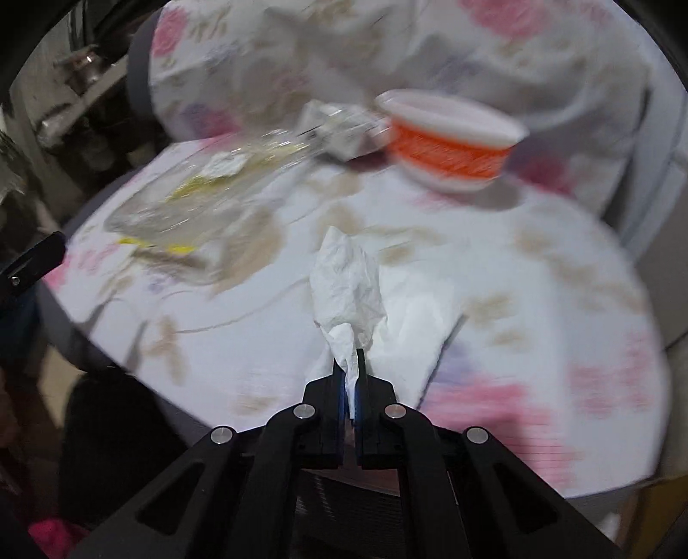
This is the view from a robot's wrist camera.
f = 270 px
Compute the norm of the vector from the crumpled white tissue at (351, 284) to point (497, 321).
9.0 cm.
Compute the norm of the vector from the small white carton at (340, 125) to point (357, 169).
5.0 cm.
Compute the norm of the vector from point (248, 457) to point (304, 191).
20.5 cm.
Compute the norm of the vector from point (447, 252) to point (120, 317).
24.7 cm.
Which has the larger depth value, the crumpled white tissue at (351, 284) or the small white carton at (340, 125)?
The small white carton.
How much further away from here is point (357, 169) than point (447, 252)?
6.6 cm.
